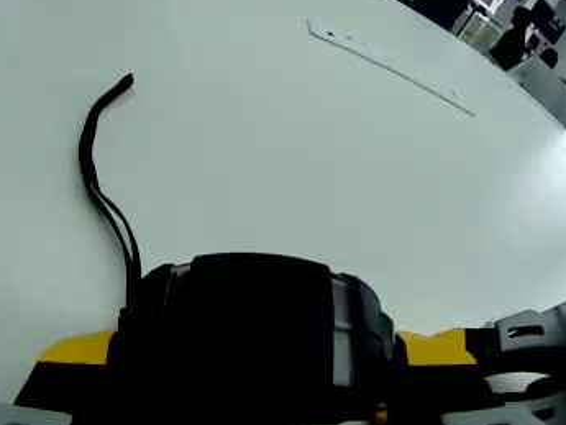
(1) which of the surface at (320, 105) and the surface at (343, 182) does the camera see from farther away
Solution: surface at (320, 105)
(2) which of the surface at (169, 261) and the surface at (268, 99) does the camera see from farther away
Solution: surface at (268, 99)
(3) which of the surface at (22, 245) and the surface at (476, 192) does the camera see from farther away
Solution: surface at (476, 192)
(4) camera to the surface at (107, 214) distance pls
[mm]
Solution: 155
